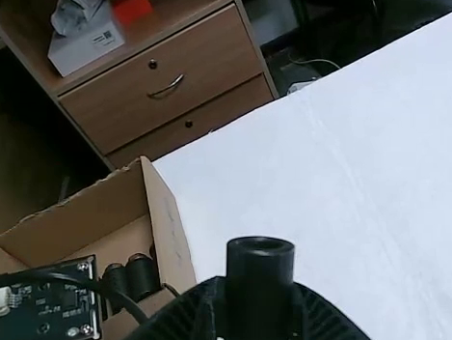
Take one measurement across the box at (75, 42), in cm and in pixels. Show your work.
Actual span: about 15.6 cm
Edges: (49, 58), (115, 21)
Apparent span = sqrt((115 - 49)^2 + (58 - 21)^2) = 76 px
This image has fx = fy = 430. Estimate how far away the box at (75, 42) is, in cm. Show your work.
Distance = focal length * actual span / apparent span = 430 * 15.6 / 76 = 88.3 cm
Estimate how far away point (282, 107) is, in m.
0.386
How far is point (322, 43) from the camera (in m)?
1.433
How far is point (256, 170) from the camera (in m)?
0.348
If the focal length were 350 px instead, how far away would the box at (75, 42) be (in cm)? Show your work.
Distance = focal length * actual span / apparent span = 350 * 15.6 / 76 = 71.8 cm
